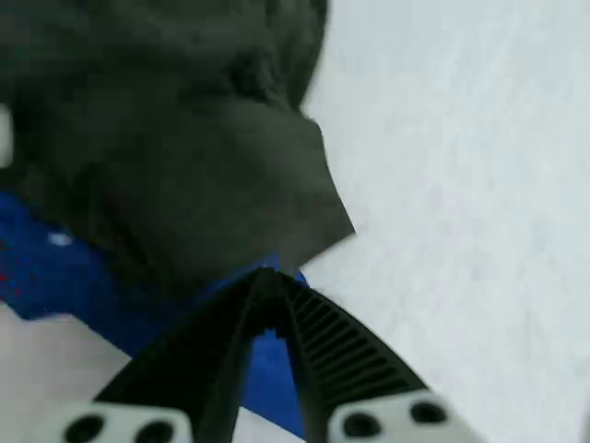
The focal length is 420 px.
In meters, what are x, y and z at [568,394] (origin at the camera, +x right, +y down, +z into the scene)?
(0.128, 0.081, 0.189)

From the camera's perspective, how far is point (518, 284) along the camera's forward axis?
7.63 inches

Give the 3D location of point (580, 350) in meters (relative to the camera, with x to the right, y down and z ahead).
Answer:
(0.134, 0.061, 0.191)

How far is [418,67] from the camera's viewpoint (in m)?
0.202

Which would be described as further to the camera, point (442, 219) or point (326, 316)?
point (442, 219)

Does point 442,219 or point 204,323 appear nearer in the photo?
point 204,323

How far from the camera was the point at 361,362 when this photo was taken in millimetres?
89

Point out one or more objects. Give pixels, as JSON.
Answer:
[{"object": "dark shirt", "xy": [184, 139]}, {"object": "blue shirt", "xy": [46, 278]}]

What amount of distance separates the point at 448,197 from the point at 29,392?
0.742ft

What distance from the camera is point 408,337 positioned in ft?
0.641

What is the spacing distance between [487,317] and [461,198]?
5.6 cm

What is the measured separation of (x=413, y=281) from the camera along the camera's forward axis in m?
0.197

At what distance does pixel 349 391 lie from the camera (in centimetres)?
8.1

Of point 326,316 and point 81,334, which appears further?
point 81,334

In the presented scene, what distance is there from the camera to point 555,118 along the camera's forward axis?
0.197 metres

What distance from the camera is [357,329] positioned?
3.91 inches

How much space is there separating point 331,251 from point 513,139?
100 mm

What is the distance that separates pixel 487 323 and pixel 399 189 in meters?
0.073
